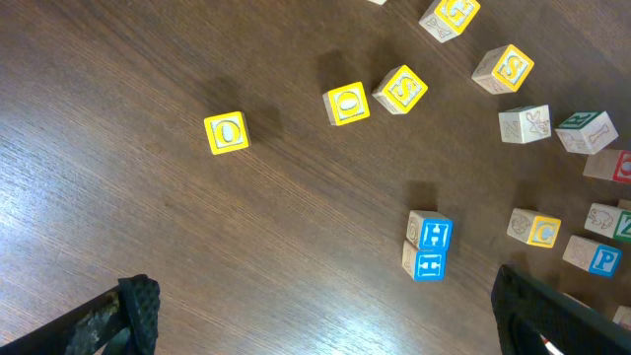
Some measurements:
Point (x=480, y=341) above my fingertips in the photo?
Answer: no
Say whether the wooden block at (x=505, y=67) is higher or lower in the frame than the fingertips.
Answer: higher
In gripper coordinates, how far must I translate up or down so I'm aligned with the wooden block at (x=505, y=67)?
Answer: 3.7 cm up
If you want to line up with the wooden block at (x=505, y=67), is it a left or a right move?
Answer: right
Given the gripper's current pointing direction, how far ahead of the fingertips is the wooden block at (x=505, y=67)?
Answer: 22.4 cm
